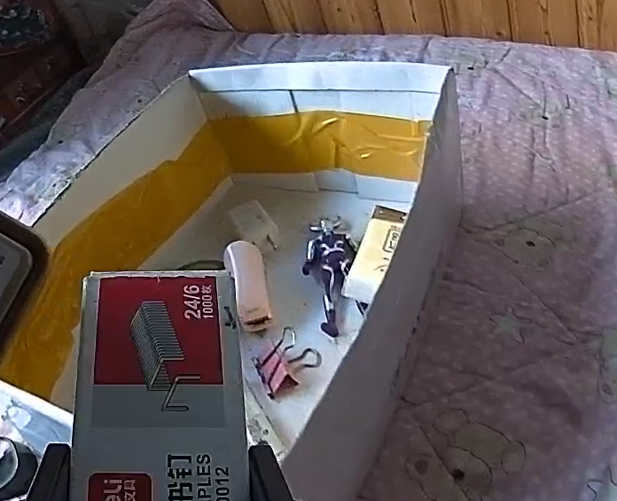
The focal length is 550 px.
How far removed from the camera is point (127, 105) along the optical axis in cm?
72.4

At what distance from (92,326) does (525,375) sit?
273mm

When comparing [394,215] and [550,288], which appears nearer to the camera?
[550,288]

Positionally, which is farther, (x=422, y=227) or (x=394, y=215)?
(x=394, y=215)

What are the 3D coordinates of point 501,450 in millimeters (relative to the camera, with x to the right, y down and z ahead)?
(112, 104, 276)

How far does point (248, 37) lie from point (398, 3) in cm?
25.3

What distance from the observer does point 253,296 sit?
1.188 ft

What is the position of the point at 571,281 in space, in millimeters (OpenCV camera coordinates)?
(187, 15, 353)

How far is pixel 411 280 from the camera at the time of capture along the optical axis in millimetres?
266

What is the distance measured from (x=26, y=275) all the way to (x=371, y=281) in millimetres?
267

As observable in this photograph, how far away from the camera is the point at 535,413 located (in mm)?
290

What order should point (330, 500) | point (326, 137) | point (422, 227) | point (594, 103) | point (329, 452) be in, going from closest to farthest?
point (329, 452)
point (330, 500)
point (422, 227)
point (326, 137)
point (594, 103)

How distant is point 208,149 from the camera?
476 mm

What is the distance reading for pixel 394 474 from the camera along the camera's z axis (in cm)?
28.1

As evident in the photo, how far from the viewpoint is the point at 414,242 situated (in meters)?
0.26

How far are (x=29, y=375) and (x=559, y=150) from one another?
1.563 feet

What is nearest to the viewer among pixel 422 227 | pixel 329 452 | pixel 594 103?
pixel 329 452

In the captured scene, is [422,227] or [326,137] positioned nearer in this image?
[422,227]

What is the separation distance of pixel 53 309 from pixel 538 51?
600 millimetres

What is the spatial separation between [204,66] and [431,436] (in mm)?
644

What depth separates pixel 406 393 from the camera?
0.32 m

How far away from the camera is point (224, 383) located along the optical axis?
0.380 ft

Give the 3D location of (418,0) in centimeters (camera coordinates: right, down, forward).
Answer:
(16.4, -33.0, 67.0)
